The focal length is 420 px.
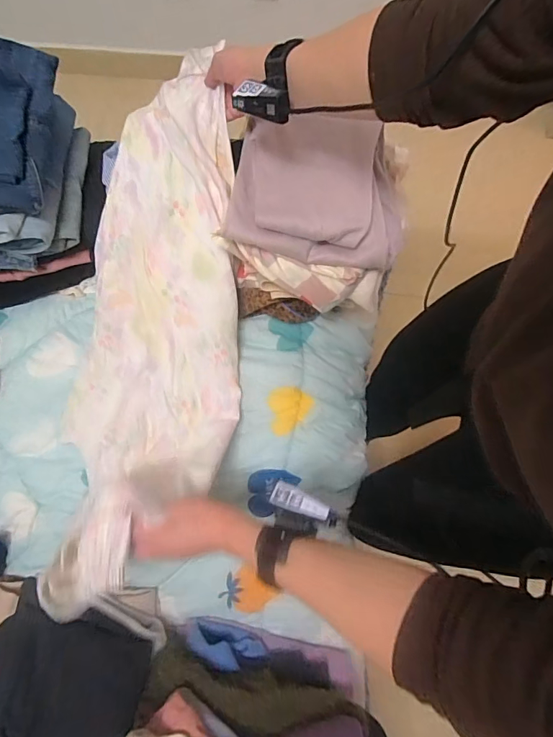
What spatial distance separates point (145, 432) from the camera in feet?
2.259

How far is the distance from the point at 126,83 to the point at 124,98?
5.6 cm

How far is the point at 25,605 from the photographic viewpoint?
57.5 cm

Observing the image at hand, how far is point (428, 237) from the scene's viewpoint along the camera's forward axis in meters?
1.448

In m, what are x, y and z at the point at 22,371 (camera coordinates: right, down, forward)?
(-0.466, 0.004, 0.704)

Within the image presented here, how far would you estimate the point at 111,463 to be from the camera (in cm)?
65.4

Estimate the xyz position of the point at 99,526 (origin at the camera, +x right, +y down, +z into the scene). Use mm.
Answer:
(-196, 169, 445)

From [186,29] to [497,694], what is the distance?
1.670 meters

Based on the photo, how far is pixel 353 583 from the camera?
38.8 cm

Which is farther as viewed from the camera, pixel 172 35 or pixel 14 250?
pixel 172 35

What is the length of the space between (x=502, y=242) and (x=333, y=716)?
136.1 cm

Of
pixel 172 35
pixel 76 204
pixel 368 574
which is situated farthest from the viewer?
pixel 172 35

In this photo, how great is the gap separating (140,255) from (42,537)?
49.6 cm

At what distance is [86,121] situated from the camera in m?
1.462

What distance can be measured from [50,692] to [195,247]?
63.6cm

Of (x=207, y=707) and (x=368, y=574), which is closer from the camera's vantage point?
(x=368, y=574)

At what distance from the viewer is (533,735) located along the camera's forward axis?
254 mm

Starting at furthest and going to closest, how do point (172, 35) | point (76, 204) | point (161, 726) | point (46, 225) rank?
point (172, 35), point (76, 204), point (46, 225), point (161, 726)

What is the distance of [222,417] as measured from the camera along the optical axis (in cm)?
71.9

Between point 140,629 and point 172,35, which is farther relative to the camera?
point 172,35

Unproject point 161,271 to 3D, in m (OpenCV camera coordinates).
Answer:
(-0.195, -0.163, 0.662)

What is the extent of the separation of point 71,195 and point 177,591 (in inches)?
26.50

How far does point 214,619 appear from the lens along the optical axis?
0.683 metres
